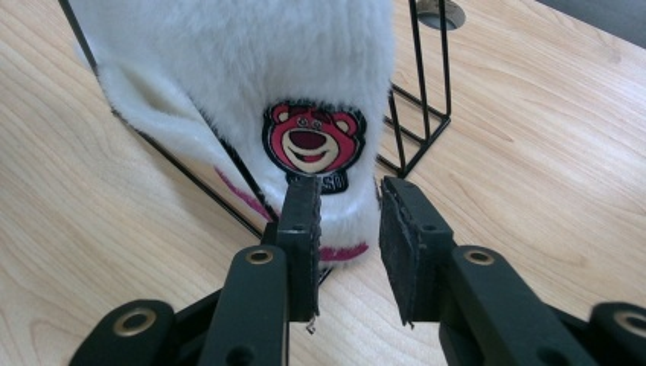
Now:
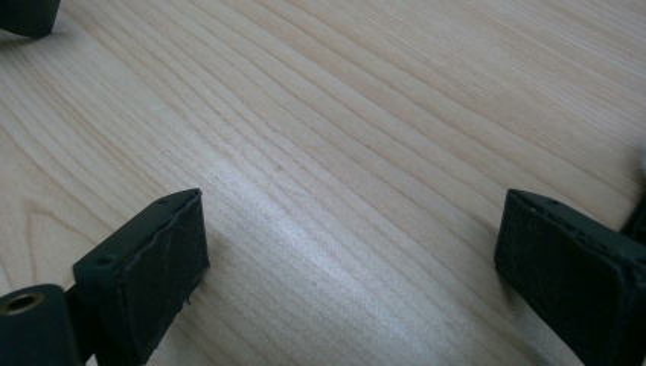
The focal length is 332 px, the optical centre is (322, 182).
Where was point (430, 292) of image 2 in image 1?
[16, 135]
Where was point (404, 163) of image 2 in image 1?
[31, 89]
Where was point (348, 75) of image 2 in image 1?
[22, 49]
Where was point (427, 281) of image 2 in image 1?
[17, 132]
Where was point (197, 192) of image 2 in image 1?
on the gripper
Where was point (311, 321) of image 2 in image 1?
out of view
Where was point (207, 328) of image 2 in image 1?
out of view
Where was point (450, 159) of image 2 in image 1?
[55, 86]
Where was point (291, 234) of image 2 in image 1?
out of view
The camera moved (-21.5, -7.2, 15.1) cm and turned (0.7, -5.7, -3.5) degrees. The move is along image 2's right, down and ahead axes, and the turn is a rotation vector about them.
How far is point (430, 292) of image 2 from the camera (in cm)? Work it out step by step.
Same point in image 1: (16, 135)
Lens distortion: small
Corrected for the turn = (16, 135) rotated by (-0.7, 5.7, 3.5) degrees = (76, 127)
Disparity in x = 76 - 430 = -354 px
Pixels from centre = 76 - 322 = -246 px
Depth = (focal length * move right - pixels from centre * move ahead) / disparity = (332 * (-21.5) - (-246) * 15.1) / (-354) = (-7138 - (-3714.6)) / (-354) = -3423.4 / (-354) = 9.7 cm
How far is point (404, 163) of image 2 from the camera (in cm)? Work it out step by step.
Same point in image 1: (31, 89)
Lens distortion: small
Corrected for the turn = (31, 89) rotated by (-0.7, 5.7, 3.5) degrees = (91, 85)
Disparity in x = 91 - 404 = -313 px
Pixels from centre = 91 - 322 = -231 px
Depth = (focal length * move right - pixels from centre * move ahead) / disparity = (332 * (-21.5) - (-231) * 15.1) / (-313) = (-7138 - (-3488.1)) / (-313) = -3649.9 / (-313) = 11.7 cm
